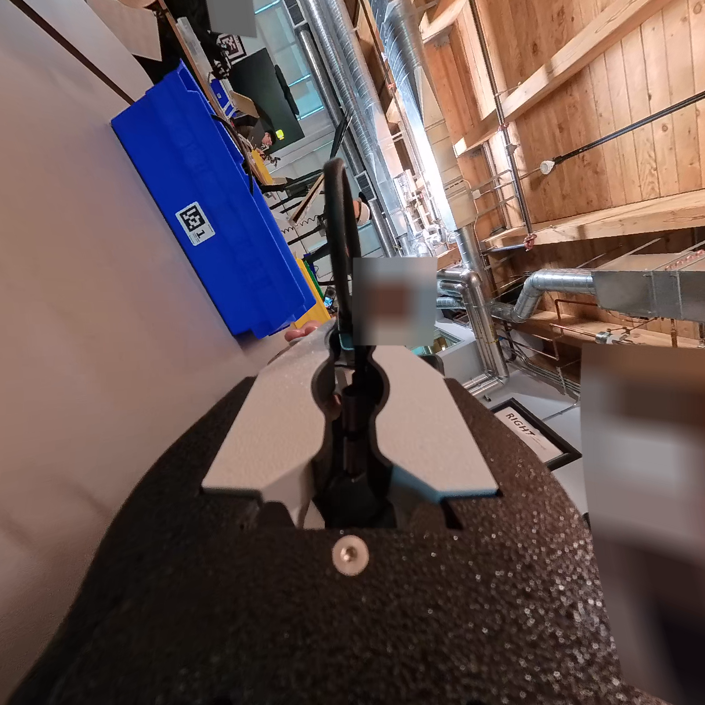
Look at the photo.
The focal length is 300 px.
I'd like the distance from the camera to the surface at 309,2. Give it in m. 4.90 m.
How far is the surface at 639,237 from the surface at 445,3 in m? 2.92 m.
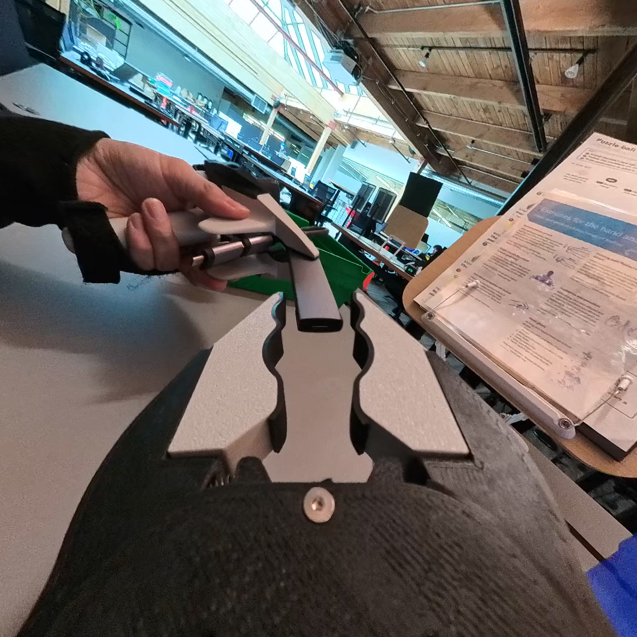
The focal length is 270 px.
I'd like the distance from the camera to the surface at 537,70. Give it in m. 3.42 m.
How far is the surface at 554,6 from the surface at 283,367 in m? 4.43 m.
